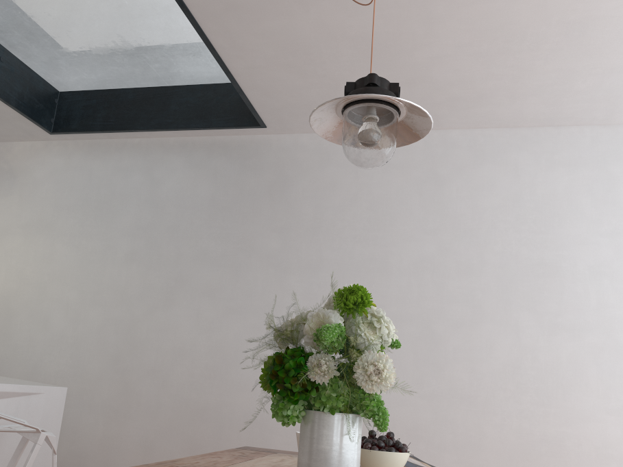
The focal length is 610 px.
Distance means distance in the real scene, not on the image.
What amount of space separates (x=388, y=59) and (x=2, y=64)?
2.32m

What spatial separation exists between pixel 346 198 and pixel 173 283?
1178mm

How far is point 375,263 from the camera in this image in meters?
3.45

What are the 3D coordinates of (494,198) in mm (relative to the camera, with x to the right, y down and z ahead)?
(1015, -192, 3406)

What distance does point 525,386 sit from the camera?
10.2 ft

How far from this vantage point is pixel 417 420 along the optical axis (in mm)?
3174

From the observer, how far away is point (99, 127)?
3974 mm

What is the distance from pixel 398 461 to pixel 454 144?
2.39 m

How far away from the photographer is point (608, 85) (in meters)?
2.99

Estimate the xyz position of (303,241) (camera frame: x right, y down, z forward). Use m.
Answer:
(-0.05, 0.05, 3.59)

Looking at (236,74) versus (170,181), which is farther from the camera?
(170,181)

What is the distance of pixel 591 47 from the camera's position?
2.70m

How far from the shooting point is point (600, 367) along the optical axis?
3.05 metres

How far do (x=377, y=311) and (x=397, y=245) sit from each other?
2.21 m

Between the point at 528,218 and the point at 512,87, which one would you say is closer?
the point at 512,87

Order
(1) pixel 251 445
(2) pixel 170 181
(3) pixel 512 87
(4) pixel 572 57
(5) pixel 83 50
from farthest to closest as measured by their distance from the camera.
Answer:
(2) pixel 170 181 > (5) pixel 83 50 > (1) pixel 251 445 > (3) pixel 512 87 > (4) pixel 572 57

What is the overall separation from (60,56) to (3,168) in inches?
41.2

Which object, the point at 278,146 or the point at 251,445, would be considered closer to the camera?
the point at 251,445

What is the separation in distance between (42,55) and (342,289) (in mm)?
3185

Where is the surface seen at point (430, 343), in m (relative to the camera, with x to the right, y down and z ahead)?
(0.64, 0.59, 3.27)

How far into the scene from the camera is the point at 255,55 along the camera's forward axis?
2.95 m

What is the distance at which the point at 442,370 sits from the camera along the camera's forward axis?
322cm

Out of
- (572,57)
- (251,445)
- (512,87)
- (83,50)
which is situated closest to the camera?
(572,57)
